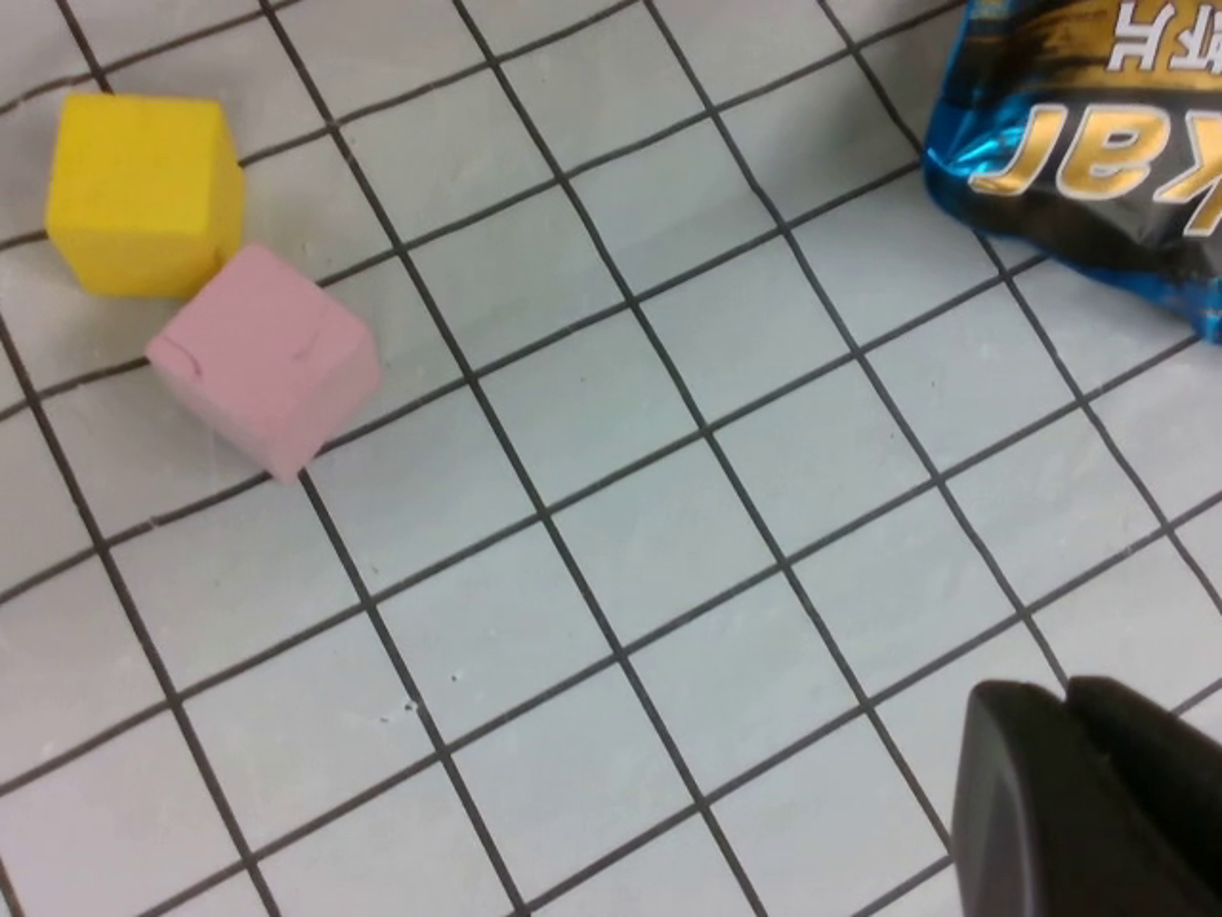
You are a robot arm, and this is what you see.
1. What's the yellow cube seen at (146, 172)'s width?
0.046 meters
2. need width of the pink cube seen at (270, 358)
0.045 meters
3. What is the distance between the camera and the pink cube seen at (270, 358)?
0.256 meters
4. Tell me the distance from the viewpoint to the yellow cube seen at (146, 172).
0.263 meters
